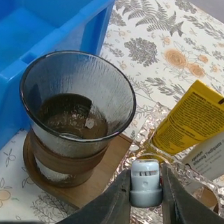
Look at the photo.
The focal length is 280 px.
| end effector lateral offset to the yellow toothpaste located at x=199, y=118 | Right: 4 centimeters |
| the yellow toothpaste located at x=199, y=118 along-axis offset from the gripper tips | 6 centimeters |
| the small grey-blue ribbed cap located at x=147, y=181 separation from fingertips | 2 centimeters |
